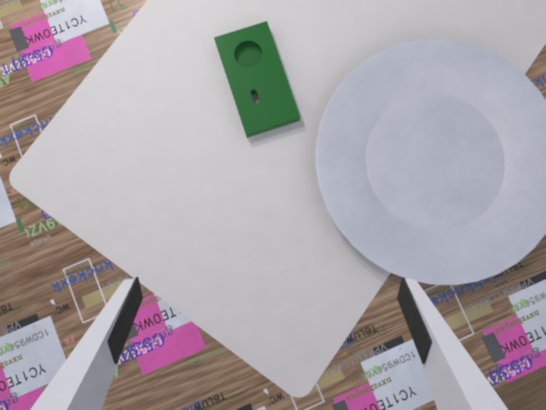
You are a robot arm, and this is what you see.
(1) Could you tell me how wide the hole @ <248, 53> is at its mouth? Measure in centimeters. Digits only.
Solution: 3
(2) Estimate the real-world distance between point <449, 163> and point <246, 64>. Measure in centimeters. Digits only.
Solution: 24
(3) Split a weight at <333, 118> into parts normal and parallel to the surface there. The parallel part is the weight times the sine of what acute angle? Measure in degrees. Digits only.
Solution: 13
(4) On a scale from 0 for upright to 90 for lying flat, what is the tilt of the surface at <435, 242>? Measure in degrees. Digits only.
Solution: 72
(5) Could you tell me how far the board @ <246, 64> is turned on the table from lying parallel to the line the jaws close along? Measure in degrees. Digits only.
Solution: 72
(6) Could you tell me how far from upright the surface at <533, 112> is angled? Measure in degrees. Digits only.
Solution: 77
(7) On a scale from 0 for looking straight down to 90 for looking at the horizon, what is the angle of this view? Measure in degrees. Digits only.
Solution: 6
